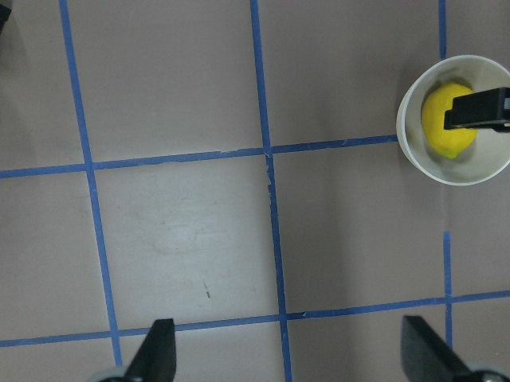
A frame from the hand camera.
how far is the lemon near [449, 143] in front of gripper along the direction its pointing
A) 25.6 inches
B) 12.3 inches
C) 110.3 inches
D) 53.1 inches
B
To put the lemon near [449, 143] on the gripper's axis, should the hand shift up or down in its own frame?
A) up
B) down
A
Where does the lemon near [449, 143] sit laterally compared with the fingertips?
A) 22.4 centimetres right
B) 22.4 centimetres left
A
